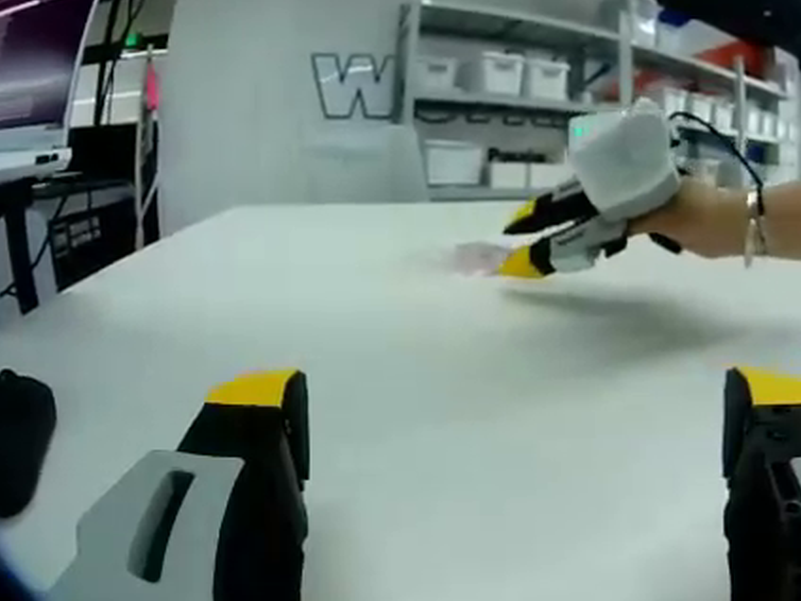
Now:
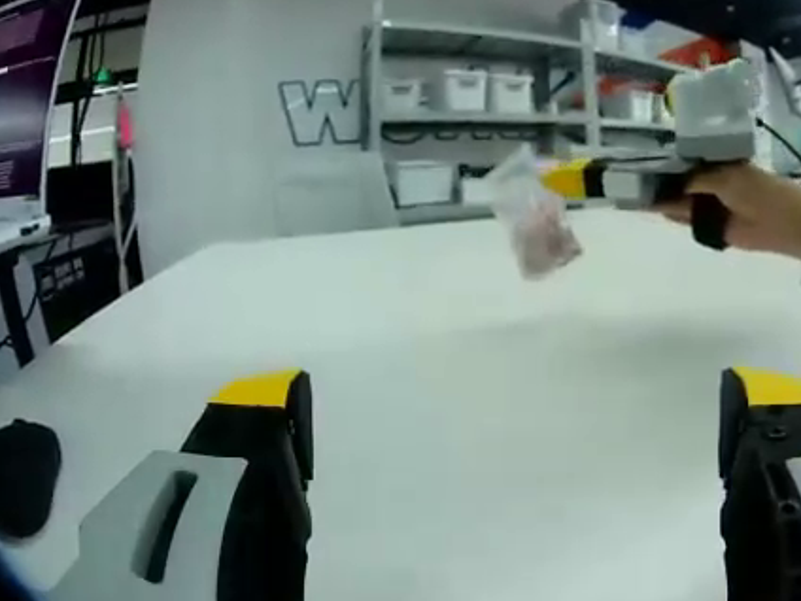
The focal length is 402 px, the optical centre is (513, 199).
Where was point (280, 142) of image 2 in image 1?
[310, 113]
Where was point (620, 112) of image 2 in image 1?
hidden
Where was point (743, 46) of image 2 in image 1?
[776, 52]
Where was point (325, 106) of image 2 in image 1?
[358, 81]
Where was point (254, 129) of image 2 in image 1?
[284, 98]
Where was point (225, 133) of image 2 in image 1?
[255, 100]
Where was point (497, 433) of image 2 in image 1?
[585, 400]
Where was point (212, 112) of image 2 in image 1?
[242, 79]
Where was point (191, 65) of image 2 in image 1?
[224, 31]
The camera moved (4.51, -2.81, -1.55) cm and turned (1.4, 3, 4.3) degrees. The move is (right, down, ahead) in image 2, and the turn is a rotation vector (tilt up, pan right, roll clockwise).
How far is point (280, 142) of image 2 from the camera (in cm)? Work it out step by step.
Match in image 1: (310, 113)
Lens distortion: too large to triangulate
Depth ≈ 244.7 cm
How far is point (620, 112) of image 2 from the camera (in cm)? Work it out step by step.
Match in image 1: hidden, so can't triangulate
Depth ≈ 334.9 cm
